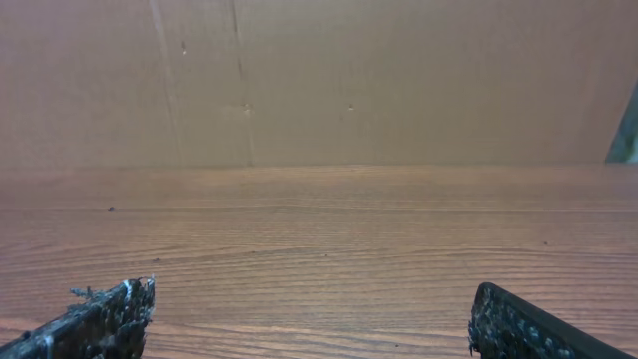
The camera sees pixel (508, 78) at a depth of 22 in.
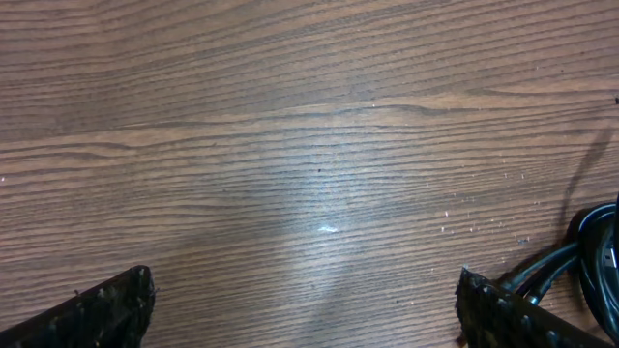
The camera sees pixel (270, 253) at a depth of 8 in.
